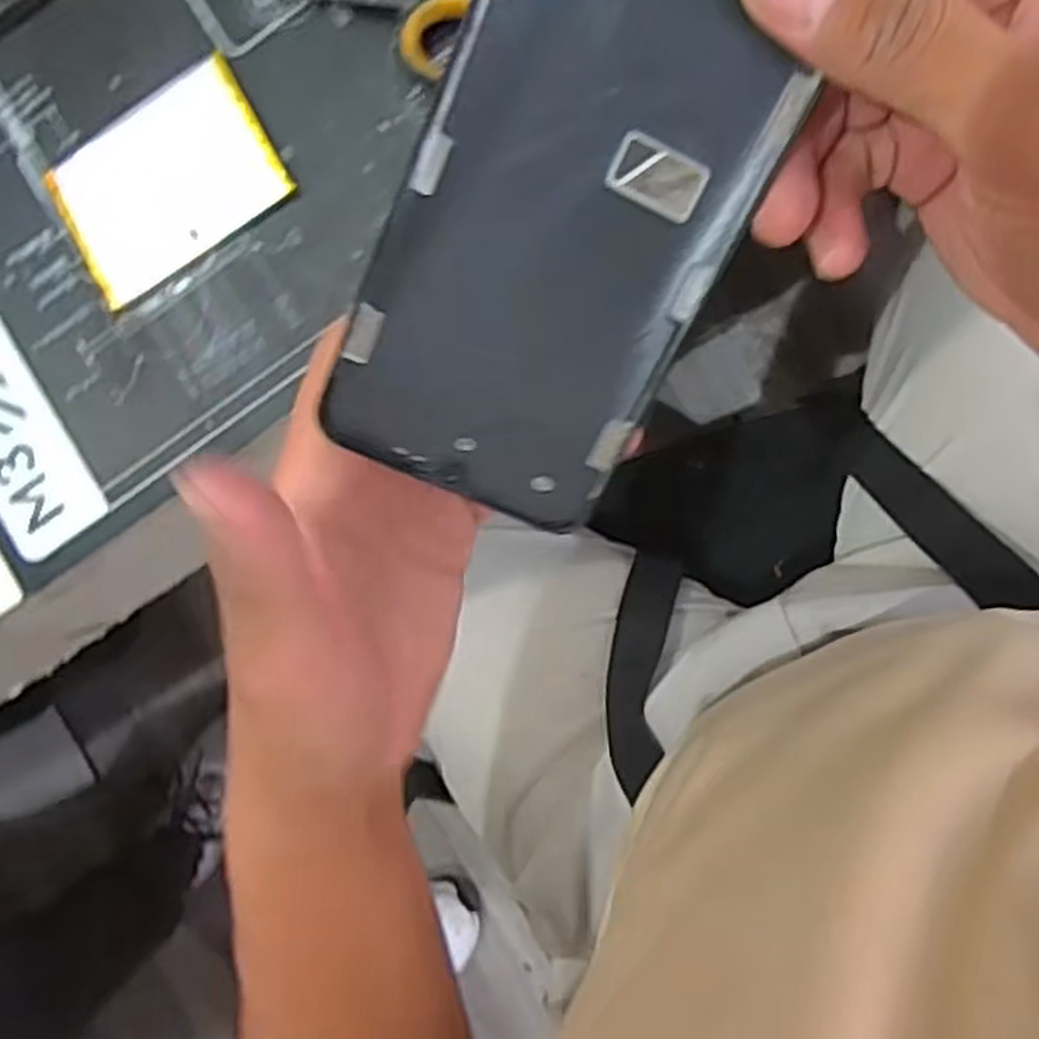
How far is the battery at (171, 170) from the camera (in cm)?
35.4
